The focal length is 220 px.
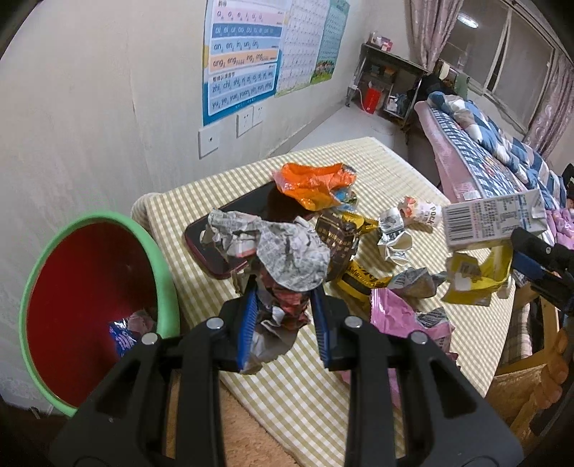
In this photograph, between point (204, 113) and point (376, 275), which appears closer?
point (376, 275)

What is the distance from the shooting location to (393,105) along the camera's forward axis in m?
1.89

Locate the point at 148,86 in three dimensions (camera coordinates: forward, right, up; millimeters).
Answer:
(308, -273, 276)

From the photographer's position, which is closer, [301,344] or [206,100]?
[301,344]

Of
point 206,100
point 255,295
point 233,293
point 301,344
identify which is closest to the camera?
point 255,295

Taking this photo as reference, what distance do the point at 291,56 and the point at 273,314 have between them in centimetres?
94.5

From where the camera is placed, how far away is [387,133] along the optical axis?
69.18 inches

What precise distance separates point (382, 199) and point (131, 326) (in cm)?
49.0

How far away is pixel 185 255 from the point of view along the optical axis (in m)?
0.23

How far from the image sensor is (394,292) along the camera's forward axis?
7.97 inches

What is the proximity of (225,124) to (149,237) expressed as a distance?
52.6 cm

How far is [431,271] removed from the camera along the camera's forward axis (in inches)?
10.84

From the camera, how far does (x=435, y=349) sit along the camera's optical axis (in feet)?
0.18

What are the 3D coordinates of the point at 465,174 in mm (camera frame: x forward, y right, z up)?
(515, 572, 164)

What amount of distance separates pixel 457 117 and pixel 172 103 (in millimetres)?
1537

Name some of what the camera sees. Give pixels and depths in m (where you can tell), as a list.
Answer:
- worktop (391, 169): 0.433 m
- pink bag (395, 316): 0.173 m
- green-rimmed red bin (90, 309)
- crumpled newspaper wad (283, 259): 0.103 m

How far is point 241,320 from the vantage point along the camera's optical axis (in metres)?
0.08

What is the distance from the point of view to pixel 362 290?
8.27 inches
